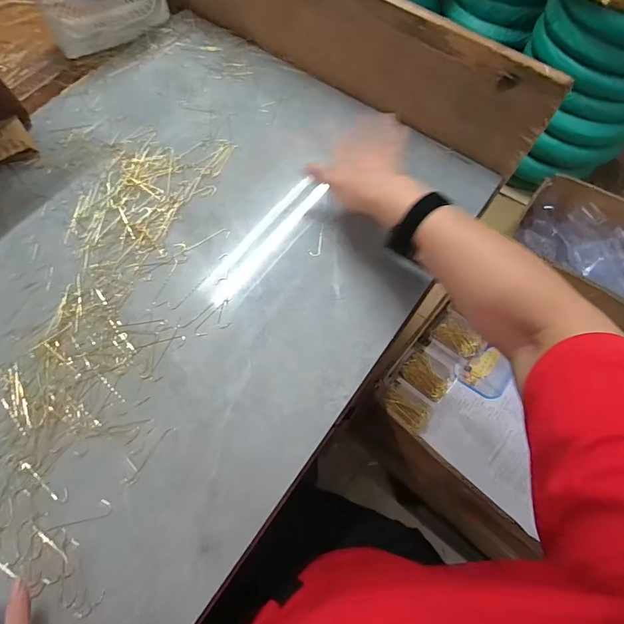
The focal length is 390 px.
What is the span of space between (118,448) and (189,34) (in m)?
0.655

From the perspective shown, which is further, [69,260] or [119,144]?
[119,144]

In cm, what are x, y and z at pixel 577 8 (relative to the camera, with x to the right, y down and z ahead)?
(79.8, -91.0, 117.8)

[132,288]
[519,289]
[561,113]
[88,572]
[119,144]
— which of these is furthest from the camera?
[561,113]

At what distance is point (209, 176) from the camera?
535 mm

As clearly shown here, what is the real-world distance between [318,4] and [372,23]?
7.6 cm

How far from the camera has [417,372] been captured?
62.0 cm

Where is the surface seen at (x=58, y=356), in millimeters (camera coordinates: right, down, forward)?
(-277, 49, 429)

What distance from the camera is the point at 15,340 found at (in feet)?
1.441

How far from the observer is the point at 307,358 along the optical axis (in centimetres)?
43.7

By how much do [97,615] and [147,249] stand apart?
37.2cm

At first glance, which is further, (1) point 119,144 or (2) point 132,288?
(1) point 119,144

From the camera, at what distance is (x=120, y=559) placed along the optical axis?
35.9 cm

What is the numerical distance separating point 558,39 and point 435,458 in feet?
4.670

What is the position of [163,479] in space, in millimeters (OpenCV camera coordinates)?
(-146, 164, 385)

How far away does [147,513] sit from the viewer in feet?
1.224

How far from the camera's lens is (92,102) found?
1.941 feet

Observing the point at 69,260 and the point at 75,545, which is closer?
the point at 75,545

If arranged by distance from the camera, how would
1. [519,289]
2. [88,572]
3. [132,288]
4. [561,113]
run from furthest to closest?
[561,113]
[132,288]
[88,572]
[519,289]

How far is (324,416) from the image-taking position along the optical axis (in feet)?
1.354

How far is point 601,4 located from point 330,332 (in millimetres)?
1418

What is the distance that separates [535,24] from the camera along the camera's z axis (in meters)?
1.400

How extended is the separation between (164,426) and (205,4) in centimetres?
67.4
